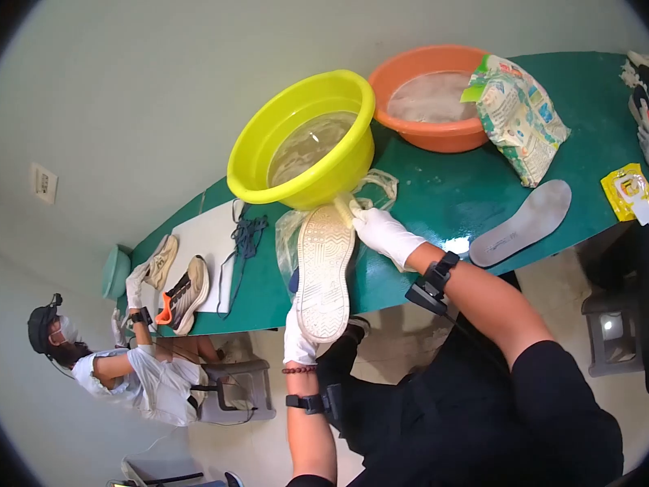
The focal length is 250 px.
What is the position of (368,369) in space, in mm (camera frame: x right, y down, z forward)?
(194, 567, 1008)

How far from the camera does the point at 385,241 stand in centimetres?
39.2

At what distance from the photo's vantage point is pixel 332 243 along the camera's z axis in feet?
1.516

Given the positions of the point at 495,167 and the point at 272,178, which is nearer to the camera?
the point at 495,167

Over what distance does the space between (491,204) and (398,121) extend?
0.772 ft

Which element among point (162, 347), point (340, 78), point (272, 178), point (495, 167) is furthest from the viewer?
point (162, 347)

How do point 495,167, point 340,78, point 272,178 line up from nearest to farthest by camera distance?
point 495,167 → point 340,78 → point 272,178

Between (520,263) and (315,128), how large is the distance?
59.4cm

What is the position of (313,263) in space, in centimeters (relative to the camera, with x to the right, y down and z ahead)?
(-2.0, 3.6, 44.1)

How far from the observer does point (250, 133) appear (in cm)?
59.9

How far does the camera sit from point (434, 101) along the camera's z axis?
472 millimetres

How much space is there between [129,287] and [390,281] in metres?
0.909

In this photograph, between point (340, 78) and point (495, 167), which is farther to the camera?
point (340, 78)

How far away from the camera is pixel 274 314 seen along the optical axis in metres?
0.570

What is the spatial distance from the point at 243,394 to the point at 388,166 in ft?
5.282

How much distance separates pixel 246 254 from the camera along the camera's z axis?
652 mm

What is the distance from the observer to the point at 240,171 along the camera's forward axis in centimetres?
59.7

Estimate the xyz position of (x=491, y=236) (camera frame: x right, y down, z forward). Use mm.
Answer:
(296, -12, 371)

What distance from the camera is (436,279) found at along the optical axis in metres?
0.327

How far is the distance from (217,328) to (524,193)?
2.694 feet

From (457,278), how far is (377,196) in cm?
27.4

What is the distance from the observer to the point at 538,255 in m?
0.318
